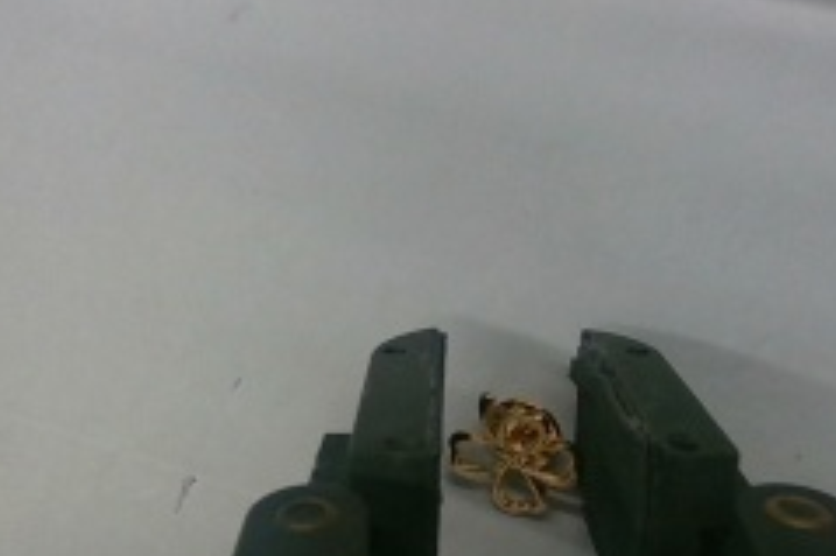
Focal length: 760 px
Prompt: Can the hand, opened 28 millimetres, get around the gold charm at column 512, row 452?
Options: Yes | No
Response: Yes

